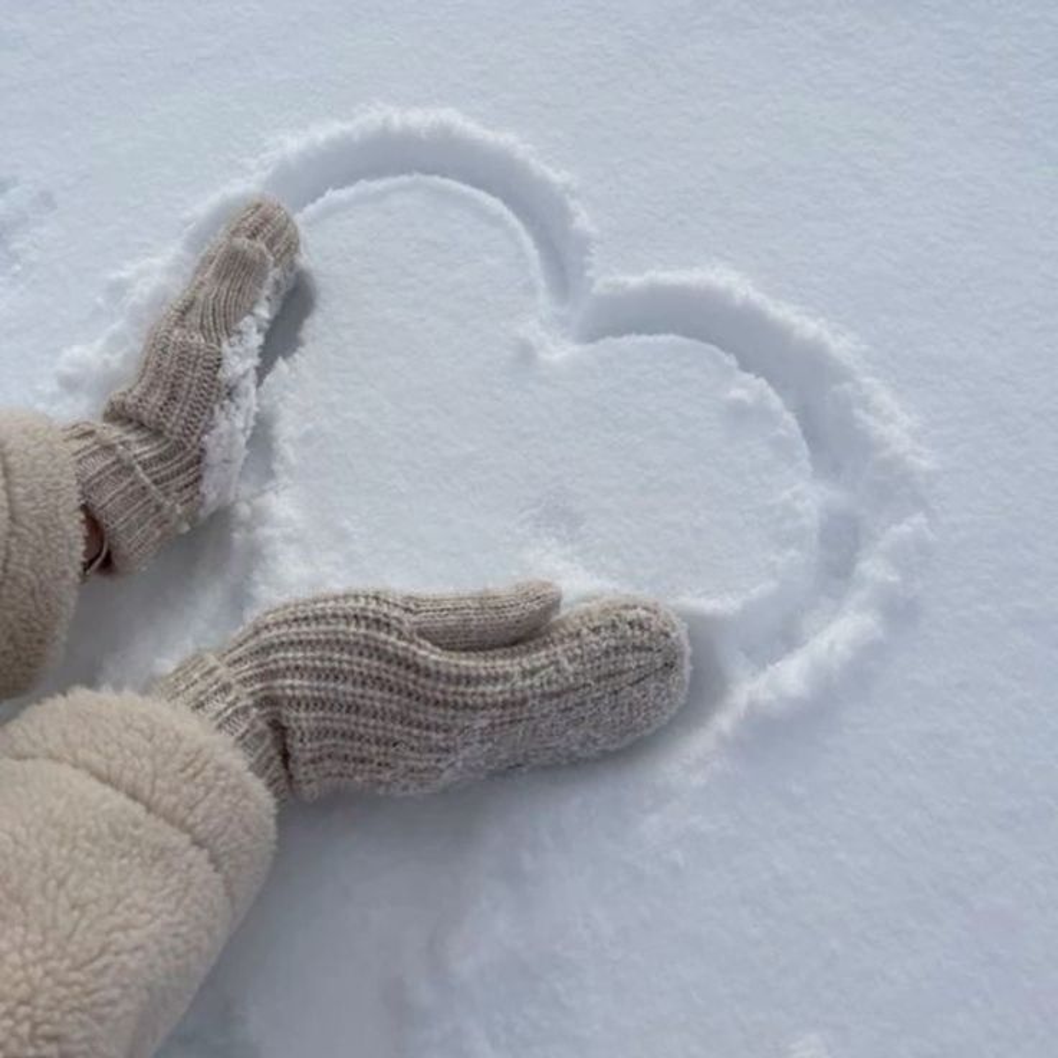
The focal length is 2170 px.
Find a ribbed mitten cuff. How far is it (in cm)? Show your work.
Position in the image: (230, 713)
Edges: (183, 663), (289, 788)
Size in the image = sqrt((289 - 183)**2 + (788 - 663)**2) = 164 px
Real size ~ 6.9 cm
Distance from the camera = focal length * real size / size in the image = 2170 * 6.9 / 164 = 91.3 cm
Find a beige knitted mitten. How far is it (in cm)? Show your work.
Position in the image: (434, 686)
Edges: (158, 695), (684, 669)
Size in the image = sqrt((684 - 158)**2 + (695 - 669)**2) = 527 px
Real size ~ 22.7 cm
Distance from the camera = focal length * real size / size in the image = 2170 * 22.7 / 527 = 93.5 cm
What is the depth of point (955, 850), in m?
0.923
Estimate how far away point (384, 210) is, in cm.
109.3
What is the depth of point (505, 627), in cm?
95.1
